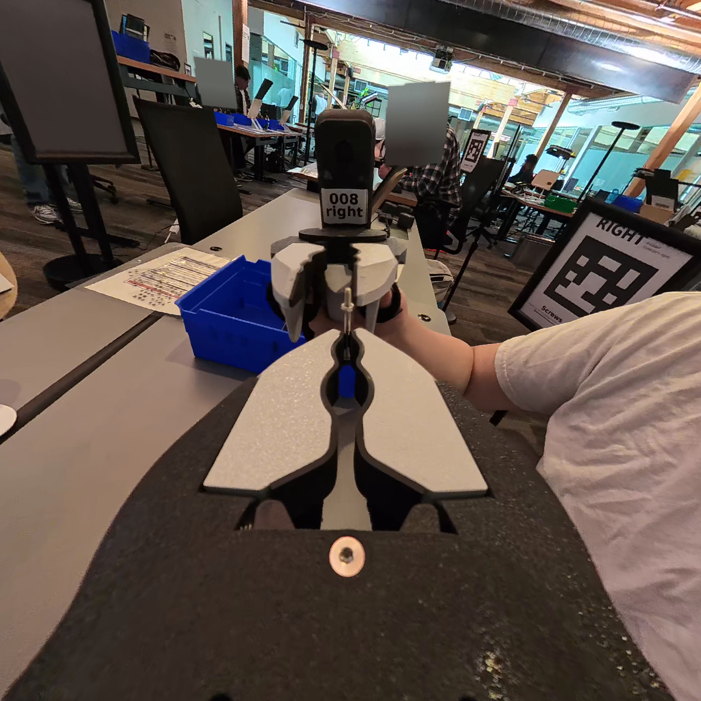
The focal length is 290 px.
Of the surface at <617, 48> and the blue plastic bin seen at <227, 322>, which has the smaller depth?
the blue plastic bin seen at <227, 322>
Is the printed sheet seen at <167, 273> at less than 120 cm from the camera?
yes
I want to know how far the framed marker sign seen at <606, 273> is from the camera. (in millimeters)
627 mm
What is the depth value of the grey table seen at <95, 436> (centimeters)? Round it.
34 cm
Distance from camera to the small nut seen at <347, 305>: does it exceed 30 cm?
no
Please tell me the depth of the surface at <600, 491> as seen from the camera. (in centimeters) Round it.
29 cm
